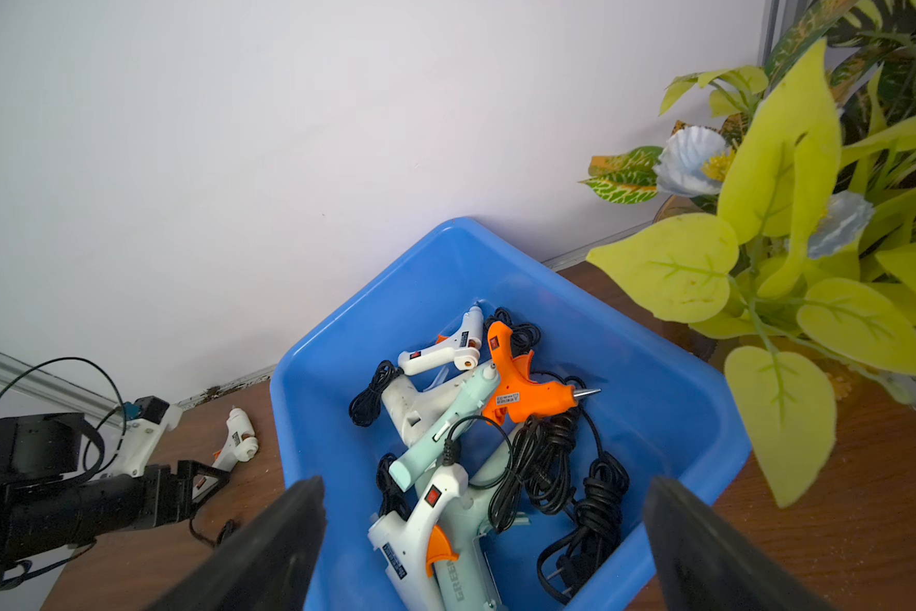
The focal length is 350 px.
Camera view: the blue storage box at (657, 398) left or right of the gripper? right
I need the approach-axis distance from the fingertips to the blue storage box at (657, 398). (Unit: inches) 5.9
